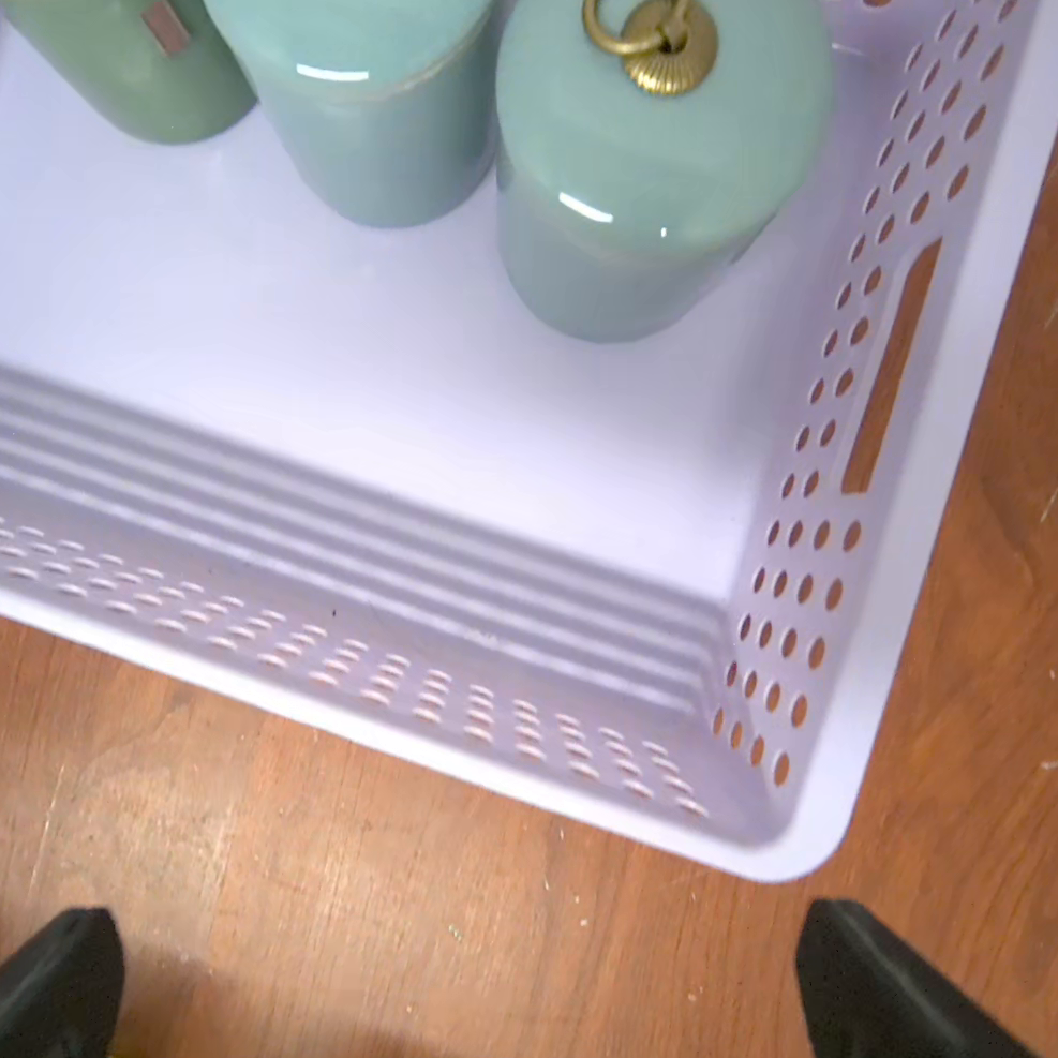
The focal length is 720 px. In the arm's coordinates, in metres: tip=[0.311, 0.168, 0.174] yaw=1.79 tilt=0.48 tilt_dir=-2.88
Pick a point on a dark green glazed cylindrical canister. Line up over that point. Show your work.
Dark green glazed cylindrical canister: pixel (76, 55)
Where the gripper would land: (474, 770)
Offset right in the picture: about -0.118 m
Offset up in the picture: about 0.183 m
Picture right, in the arm's axes = (cos(yaw), sin(yaw)) = (cos(1.79), sin(1.79)) = (-0.217, 0.976)
Picture up, in the arm's axes = (-sin(yaw), cos(yaw)) = (-0.976, -0.217)
Move = offset right * picture right + offset up * picture up = -0.118 * (-0.217, 0.976) + 0.183 * (-0.976, -0.217) = (-0.153, -0.155) m
Target = tip + move = (0.311, 0.168) + (-0.153, -0.155) = (0.158, 0.013) m
Distance to move = sqrt((-0.153)^2 + (-0.155)^2) = 0.218 m
Lined up to begin with (within 0.02 m)? 0.218 >= 0.02, so no
